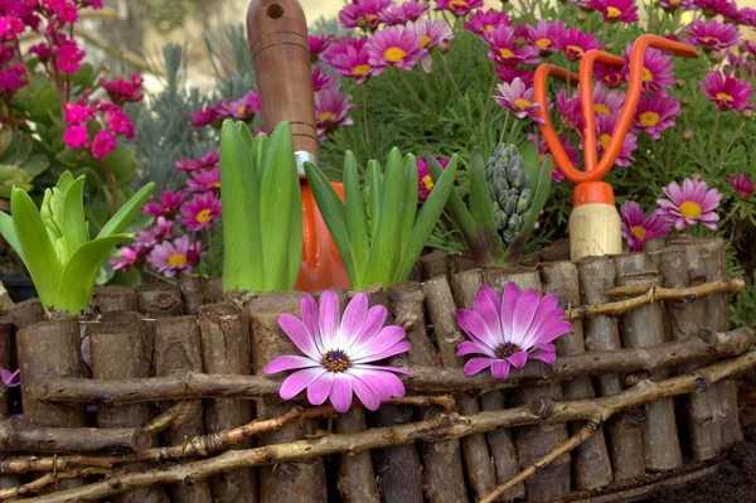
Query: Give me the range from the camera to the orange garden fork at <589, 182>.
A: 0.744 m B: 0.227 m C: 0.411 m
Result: A
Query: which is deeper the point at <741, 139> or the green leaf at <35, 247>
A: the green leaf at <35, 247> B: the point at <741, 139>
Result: B
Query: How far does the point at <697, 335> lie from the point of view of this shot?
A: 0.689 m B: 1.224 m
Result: A
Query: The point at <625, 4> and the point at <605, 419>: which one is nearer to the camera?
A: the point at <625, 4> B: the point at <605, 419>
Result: B
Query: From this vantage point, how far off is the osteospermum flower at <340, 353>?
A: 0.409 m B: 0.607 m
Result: B
